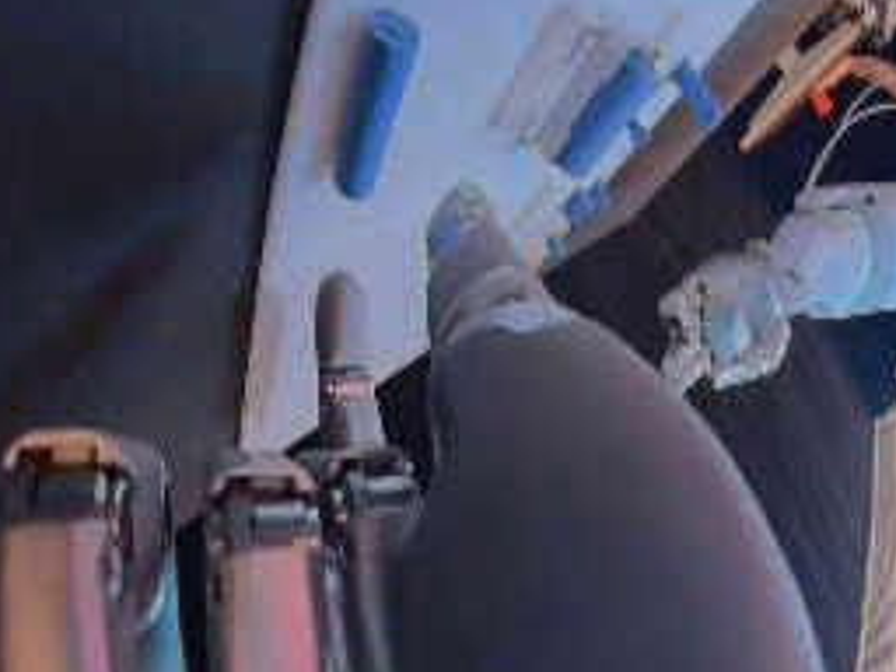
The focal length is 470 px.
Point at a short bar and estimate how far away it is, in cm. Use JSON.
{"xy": [372, 99], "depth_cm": 11.7}
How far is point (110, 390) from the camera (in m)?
0.15
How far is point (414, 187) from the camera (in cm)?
20.2
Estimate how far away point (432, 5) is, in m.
0.12
